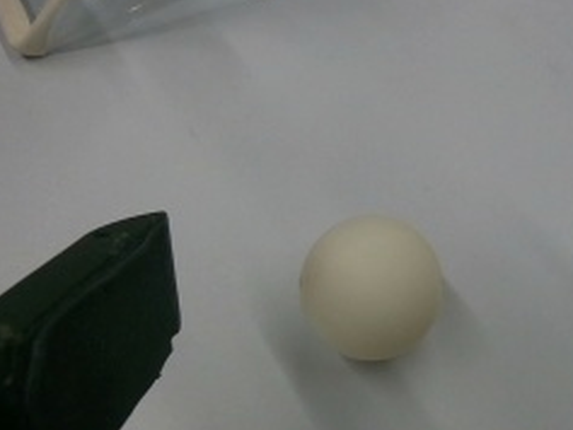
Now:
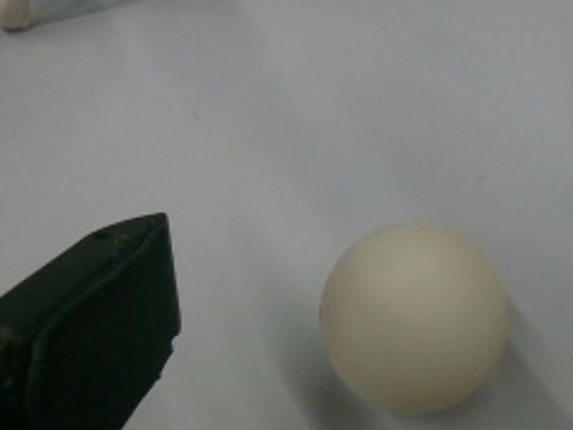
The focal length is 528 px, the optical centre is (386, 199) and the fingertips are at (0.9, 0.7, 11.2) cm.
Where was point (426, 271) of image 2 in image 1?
[384, 251]
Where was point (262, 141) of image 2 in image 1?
[247, 156]
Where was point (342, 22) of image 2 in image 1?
[315, 62]
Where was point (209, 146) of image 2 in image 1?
[202, 158]
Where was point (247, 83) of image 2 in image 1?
[235, 108]
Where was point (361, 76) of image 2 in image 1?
[330, 105]
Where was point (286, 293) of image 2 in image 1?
[269, 277]
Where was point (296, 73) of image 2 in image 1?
[276, 102]
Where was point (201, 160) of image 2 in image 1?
[196, 170]
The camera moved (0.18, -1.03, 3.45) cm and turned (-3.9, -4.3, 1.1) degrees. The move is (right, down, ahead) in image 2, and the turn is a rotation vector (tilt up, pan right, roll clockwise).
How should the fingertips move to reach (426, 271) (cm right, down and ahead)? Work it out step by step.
In image 1: (384, 251)
Lens distortion: small
Without the rotation = (384, 251) rotated by (3.9, 4.3, -1.1) degrees = (424, 215)
Parallax in y = 215 - 271 = -56 px
Pixels from centre = 215 - 199 = 16 px
Depth = (focal length * move down - pixels from centre * move ahead) / parallax = (528 * (-1.03) - 16 * 3.45) / (-56) = (-543.84 - 55.2) / (-56) = -599.04 / (-56) = 10.7 cm
Right of the camera = (x - centre x) * depth / focal length = (426 - 386) * 10.7 / 528 = 0.8 cm
Down from the camera = (y - centre y) * depth / focal length = (271 - 199) * 10.7 / 528 = 1.5 cm
Offset = (right, down, depth) - fingertips = (0.8, 1.5, 10.7) - (0.9, 0.7, 11.2) = (-0.1, 0.8, -0.5) cm
Between the fingers? yes
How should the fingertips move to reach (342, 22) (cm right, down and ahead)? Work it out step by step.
In image 1: (315, 62)
Lens distortion: small, but the point shifts too little to triangulate reliably
Depth ≈ 18.8 cm
Right of the camera = (x - centre x) * depth / focal length = (342 - 386) * 18.8 / 528 = -1.6 cm
Down from the camera = (y - centre y) * depth / focal length = (22 - 199) * 18.8 / 528 = -6.3 cm
Offset = (right, down, depth) - fingertips = (-1.6, -6.3, 18.8) - (0.9, 0.7, 11.2) = (-2.5, -7.0, 7.6) cm
Between the fingers? no
